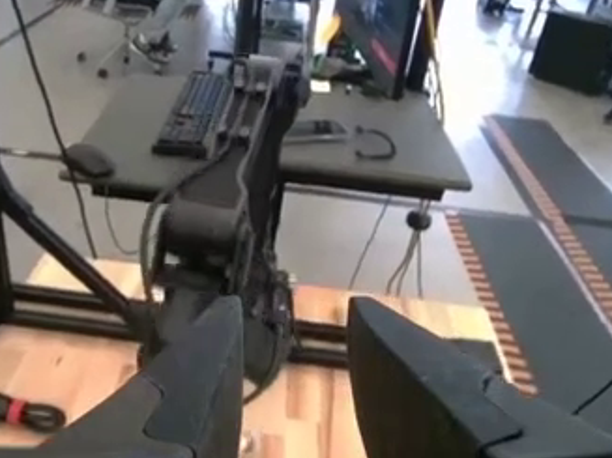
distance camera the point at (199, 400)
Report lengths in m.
0.067 metres
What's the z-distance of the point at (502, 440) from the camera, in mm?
63 millimetres
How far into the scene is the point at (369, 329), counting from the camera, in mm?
95 millimetres
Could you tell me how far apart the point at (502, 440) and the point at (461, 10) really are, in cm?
728.4 centimetres
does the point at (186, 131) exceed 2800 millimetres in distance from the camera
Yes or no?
no
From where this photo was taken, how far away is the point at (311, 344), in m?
0.933 metres
